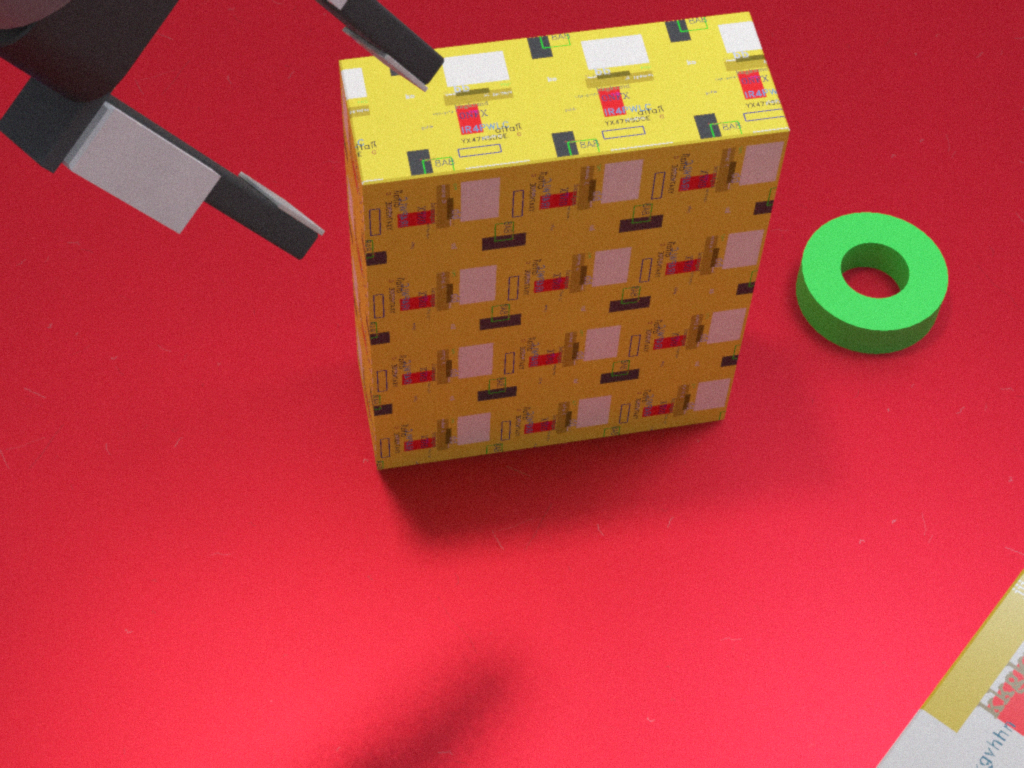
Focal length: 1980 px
### Is the roll of tape at column 858, row 311 small enough across to fit a 20cm opening?
yes

### What's the depth of the box at column 557, row 234 in this frame, in centimetres? A rough figure will do.
The box at column 557, row 234 sits about 75cm away.

### Estimate the distance that separates the box at column 557, row 234 and the roll of tape at column 858, row 311. Give it in centimetres. A rough figure will do.
My estimate is 21cm.

